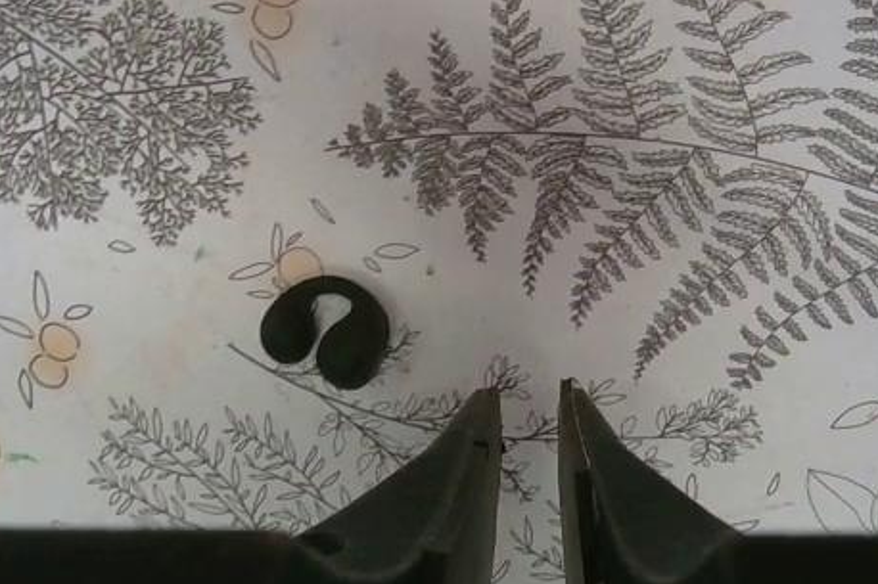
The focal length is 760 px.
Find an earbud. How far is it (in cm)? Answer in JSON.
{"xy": [353, 347], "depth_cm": 16.5}
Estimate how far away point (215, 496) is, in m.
0.180
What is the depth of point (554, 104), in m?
0.157
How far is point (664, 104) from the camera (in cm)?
15.6
